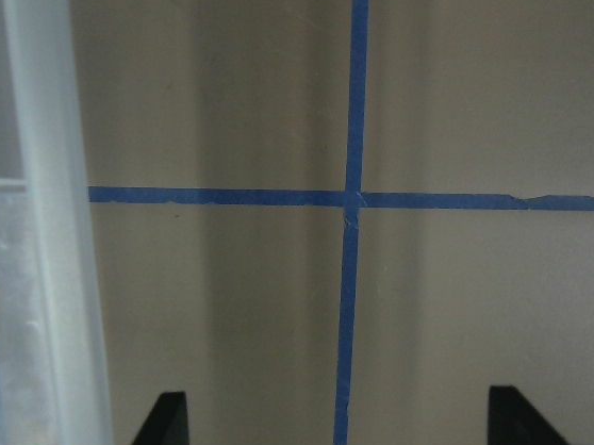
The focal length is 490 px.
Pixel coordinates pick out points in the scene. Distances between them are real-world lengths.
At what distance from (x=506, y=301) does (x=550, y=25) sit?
178 mm

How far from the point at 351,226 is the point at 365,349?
88mm

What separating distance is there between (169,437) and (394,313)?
0.228m

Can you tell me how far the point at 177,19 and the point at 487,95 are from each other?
0.631 ft

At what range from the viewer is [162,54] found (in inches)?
11.49

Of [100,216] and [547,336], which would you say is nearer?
[100,216]

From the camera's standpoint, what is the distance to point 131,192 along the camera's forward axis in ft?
1.015

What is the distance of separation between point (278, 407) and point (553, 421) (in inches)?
7.81

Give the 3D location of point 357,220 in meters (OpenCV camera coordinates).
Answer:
(0.039, -0.001, 0.317)

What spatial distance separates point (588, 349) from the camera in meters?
0.341

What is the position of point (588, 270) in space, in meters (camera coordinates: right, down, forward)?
(0.196, 0.033, 0.328)

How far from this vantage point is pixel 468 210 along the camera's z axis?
31.7 cm

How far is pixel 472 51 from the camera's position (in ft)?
0.970

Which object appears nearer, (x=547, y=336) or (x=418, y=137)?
(x=418, y=137)

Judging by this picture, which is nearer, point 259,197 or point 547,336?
point 259,197

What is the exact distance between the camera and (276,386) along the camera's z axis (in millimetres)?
342

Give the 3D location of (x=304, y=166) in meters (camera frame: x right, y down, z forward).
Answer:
(0.005, -0.035, 0.309)

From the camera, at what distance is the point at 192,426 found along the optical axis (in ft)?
1.138

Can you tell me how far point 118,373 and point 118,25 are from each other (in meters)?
0.224

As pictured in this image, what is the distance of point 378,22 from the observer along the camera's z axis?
29.1 centimetres

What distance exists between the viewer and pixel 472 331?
1.103 ft
